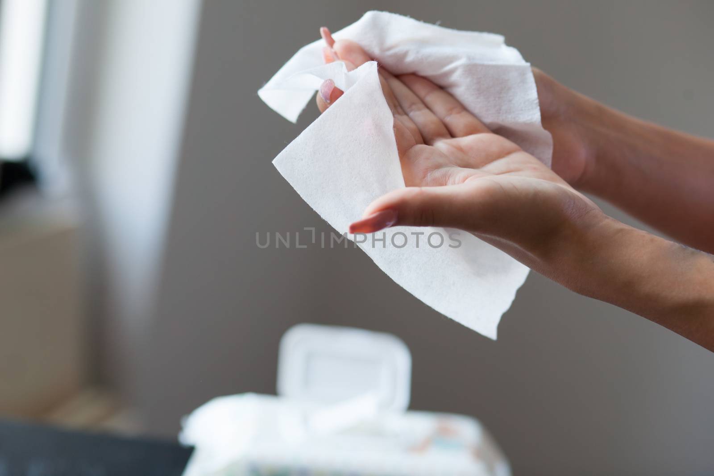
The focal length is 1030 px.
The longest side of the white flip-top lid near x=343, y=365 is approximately 11.1 cm.
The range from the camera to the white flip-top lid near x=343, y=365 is 86.5 cm.
